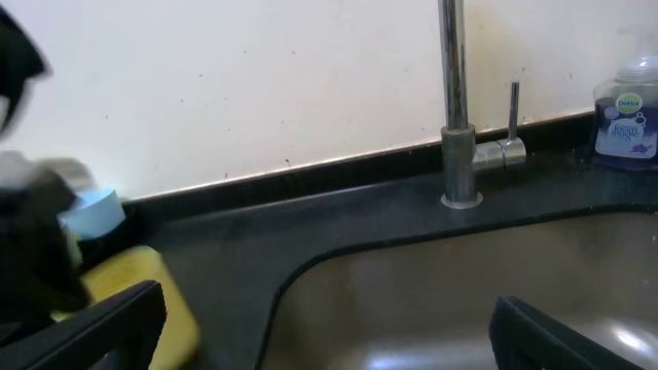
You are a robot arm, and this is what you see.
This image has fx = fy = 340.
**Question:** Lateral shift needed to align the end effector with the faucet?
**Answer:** 15.3 centimetres to the right

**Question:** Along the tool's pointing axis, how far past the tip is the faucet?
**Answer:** 27.9 centimetres

